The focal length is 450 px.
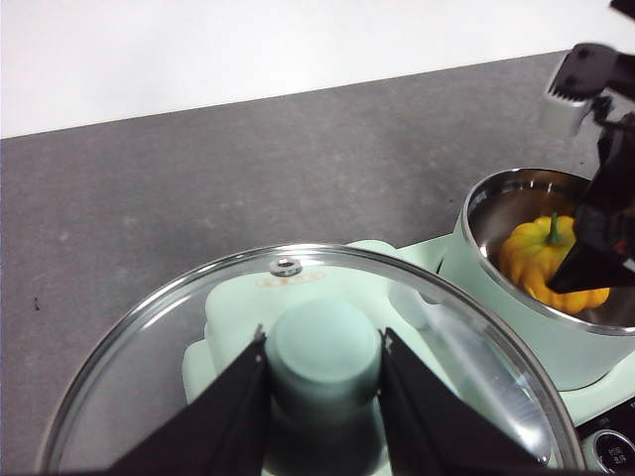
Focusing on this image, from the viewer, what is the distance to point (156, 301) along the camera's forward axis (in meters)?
0.170

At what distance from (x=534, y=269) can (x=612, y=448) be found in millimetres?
130

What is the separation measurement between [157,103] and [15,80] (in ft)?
0.531

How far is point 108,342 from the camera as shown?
0.515 feet

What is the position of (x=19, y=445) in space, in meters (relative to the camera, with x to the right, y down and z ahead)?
(-0.225, 0.153, 0.331)

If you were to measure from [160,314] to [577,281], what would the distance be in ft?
0.949

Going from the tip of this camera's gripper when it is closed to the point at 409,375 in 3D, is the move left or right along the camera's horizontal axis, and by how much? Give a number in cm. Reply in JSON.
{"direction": "right", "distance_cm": 1.7}

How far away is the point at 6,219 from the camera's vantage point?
0.478 metres

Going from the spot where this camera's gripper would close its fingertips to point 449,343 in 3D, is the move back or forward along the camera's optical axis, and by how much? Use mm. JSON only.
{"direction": "forward", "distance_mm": 40}

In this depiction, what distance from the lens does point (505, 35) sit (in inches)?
31.30

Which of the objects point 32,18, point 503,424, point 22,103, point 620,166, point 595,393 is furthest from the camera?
point 22,103

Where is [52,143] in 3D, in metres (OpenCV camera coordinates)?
(-0.342, -0.120, 0.569)

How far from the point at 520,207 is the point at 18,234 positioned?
1.600 ft

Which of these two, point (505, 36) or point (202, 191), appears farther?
point (505, 36)

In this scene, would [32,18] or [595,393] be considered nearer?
[595,393]

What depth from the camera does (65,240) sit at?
466 mm

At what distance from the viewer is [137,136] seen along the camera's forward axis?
594 mm

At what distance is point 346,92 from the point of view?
715 millimetres

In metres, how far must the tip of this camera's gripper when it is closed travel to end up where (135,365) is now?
0.073

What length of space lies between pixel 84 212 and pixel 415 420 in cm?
50.3

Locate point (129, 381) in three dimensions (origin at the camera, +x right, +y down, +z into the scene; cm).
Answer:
(-6.7, 4.9, 15.5)

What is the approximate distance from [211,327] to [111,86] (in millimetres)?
524

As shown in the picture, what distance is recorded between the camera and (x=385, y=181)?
0.573 m

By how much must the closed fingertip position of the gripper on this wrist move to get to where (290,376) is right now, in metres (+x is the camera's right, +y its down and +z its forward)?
(-0.008, 0.005, -0.029)

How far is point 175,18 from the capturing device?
21.80 inches

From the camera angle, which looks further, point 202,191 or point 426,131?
point 426,131

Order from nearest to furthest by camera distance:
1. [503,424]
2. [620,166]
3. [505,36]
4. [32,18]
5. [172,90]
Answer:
[503,424]
[620,166]
[32,18]
[172,90]
[505,36]
